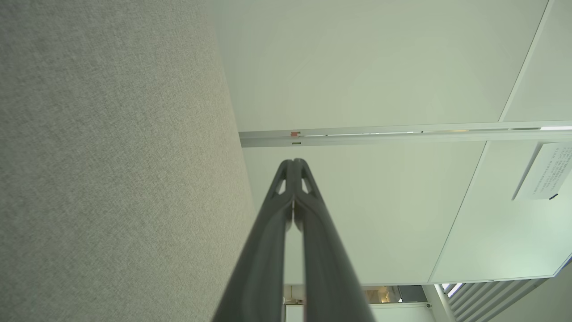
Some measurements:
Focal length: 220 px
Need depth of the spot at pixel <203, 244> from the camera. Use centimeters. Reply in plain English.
The estimated depth of the spot at pixel <203, 244> from the camera is 29.4 centimeters.

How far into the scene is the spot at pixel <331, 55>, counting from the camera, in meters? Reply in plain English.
The spot at pixel <331, 55> sits 0.657 meters from the camera.

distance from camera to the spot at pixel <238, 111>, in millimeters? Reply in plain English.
Along the camera's viewing axis, the spot at pixel <238, 111> is 783 millimeters out.

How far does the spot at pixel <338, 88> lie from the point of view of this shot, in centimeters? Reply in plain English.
Measured from the camera, the spot at pixel <338, 88> is 70.7 centimeters away.

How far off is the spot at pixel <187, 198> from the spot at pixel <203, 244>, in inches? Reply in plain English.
The 3D distance between the spot at pixel <203, 244> and the spot at pixel <187, 198> comes to 3.1 inches.

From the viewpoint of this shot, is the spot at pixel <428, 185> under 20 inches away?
nope

